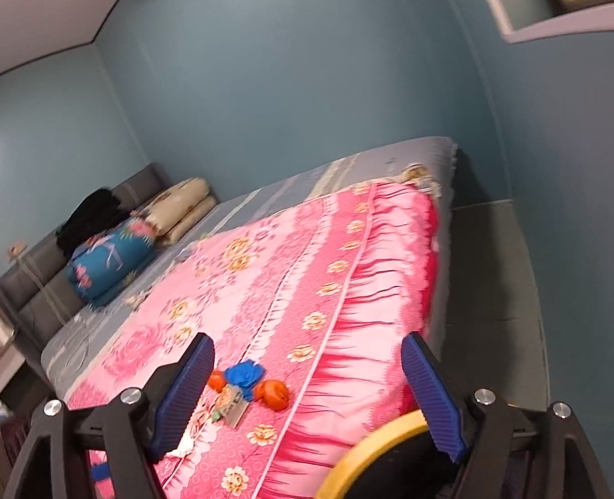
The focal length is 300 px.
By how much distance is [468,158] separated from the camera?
1.40 metres

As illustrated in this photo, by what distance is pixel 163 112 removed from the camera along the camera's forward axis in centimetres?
207.4

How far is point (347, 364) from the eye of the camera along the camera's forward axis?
0.46 meters

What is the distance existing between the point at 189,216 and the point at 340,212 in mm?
1480

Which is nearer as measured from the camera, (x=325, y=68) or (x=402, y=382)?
(x=402, y=382)

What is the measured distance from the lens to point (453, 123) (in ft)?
4.34

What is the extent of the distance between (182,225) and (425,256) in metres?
1.81

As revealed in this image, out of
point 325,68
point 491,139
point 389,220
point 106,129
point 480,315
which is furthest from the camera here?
point 106,129

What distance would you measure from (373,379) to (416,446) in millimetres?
159

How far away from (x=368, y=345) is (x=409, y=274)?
0.598 feet

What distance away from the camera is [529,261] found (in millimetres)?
994

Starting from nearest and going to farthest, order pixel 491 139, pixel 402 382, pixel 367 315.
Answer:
pixel 402 382
pixel 367 315
pixel 491 139

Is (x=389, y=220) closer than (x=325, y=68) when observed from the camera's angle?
Yes

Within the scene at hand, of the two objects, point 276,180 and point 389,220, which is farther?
point 276,180

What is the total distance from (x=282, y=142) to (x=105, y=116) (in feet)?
5.94

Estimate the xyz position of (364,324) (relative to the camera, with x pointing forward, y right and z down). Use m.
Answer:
(0.518, 0.104, 0.135)

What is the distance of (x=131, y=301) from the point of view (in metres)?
1.15

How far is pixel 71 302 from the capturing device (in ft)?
5.33

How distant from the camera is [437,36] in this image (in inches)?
42.69

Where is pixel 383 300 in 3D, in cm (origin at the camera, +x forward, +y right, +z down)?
(54.6, 14.5, 9.6)

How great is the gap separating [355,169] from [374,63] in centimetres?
60.8

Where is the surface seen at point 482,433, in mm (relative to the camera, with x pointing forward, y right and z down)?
(60, 48, 50)

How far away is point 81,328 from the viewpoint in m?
1.37
